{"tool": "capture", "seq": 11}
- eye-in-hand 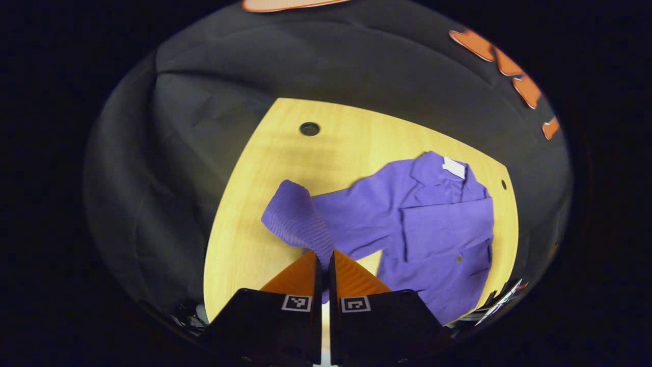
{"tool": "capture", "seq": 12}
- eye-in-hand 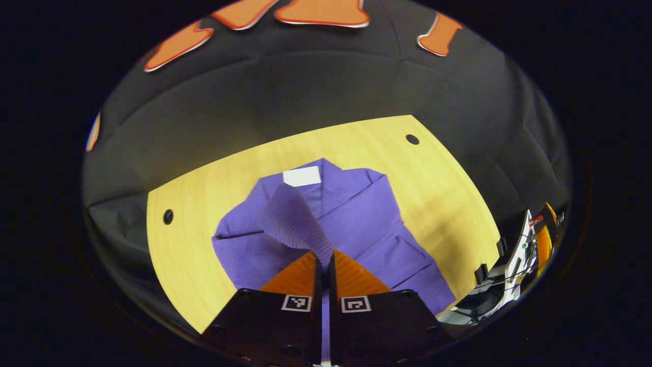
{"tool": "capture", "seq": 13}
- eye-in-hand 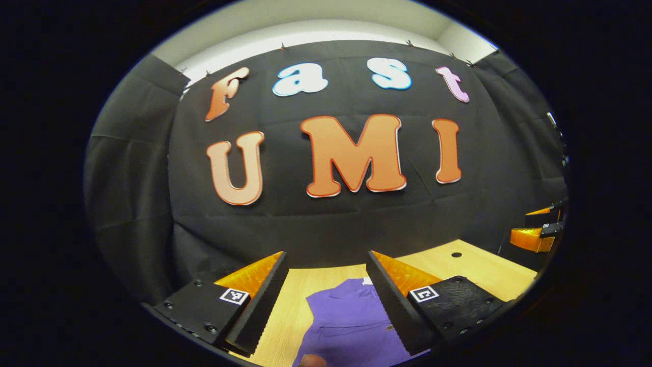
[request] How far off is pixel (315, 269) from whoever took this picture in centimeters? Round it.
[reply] 68
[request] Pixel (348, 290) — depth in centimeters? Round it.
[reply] 49
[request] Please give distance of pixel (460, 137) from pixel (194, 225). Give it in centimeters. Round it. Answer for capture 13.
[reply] 150
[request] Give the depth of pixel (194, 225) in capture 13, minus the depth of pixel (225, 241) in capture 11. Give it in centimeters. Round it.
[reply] 41
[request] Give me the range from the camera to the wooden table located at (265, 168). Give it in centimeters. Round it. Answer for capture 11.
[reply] 34
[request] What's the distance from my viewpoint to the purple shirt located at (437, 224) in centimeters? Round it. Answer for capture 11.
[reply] 31
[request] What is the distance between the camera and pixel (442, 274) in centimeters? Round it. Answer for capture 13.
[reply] 42
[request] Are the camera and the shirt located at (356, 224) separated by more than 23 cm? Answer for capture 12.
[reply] yes
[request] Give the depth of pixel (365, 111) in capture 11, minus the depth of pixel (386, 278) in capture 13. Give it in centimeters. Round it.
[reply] 37
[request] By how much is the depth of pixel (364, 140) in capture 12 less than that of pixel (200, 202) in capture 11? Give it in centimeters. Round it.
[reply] 15
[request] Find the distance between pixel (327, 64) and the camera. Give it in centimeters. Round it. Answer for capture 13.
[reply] 57
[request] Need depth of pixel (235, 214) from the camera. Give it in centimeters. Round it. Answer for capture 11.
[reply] 29
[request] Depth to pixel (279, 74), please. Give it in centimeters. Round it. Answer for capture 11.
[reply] 35
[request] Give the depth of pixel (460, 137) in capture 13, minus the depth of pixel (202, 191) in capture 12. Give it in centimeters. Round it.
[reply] 18
